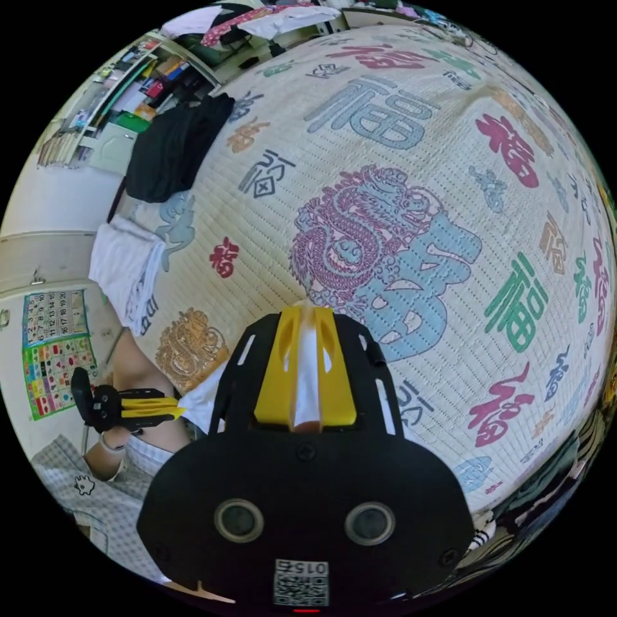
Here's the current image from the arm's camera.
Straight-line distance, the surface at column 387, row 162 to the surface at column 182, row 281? 28.0cm.
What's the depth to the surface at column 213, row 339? 20.6cm.
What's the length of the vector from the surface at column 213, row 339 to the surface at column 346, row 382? 19.2cm.
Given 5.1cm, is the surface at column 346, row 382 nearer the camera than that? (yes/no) No.
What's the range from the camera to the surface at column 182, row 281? 21.2cm.
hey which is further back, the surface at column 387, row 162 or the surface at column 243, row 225 The surface at column 243, row 225.
